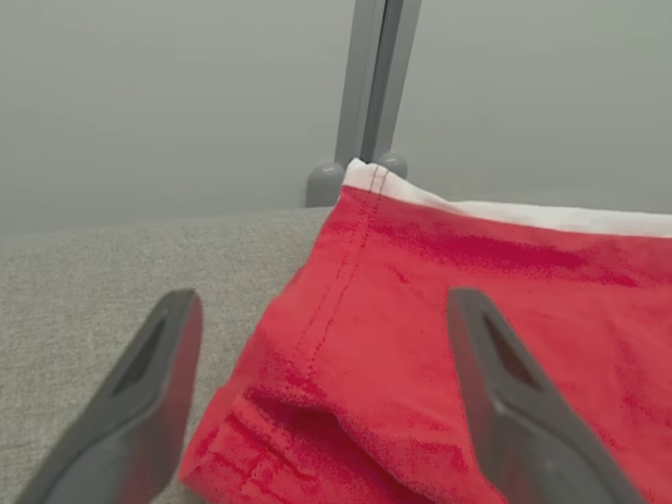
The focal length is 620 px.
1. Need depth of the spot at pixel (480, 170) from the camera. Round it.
28 in.
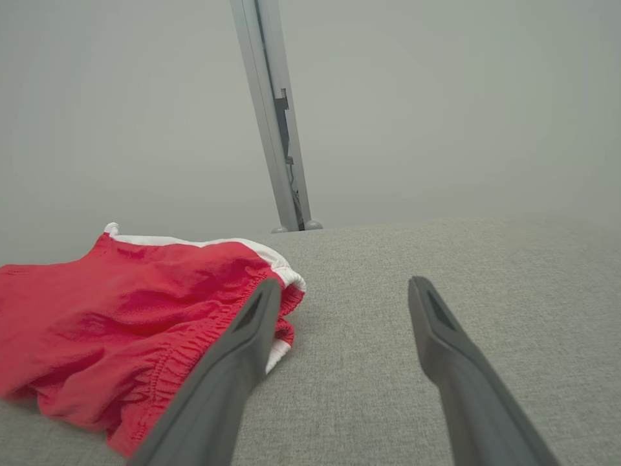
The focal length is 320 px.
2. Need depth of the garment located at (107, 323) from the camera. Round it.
7 in.
